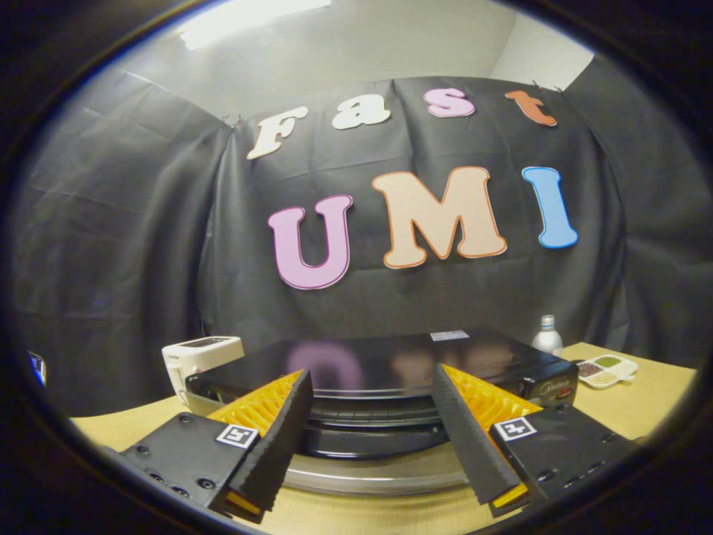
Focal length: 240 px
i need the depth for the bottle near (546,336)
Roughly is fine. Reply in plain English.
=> The bottle near (546,336) appears at a camera distance of 31 centimetres.
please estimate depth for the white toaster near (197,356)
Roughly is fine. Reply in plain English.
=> The picture puts the white toaster near (197,356) at a depth of 40 centimetres.
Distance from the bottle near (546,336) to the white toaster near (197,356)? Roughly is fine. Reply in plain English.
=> Taking depth into account, the white toaster near (197,356) and the bottle near (546,336) are 68 centimetres apart.
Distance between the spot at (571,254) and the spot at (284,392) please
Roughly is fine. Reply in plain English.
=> A string stretched from the spot at (571,254) to the spot at (284,392) would measure 81 centimetres.
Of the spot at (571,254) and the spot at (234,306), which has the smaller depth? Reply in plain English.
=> In the depth comparison of the spot at (571,254) and the spot at (234,306), the closer one is the spot at (571,254).
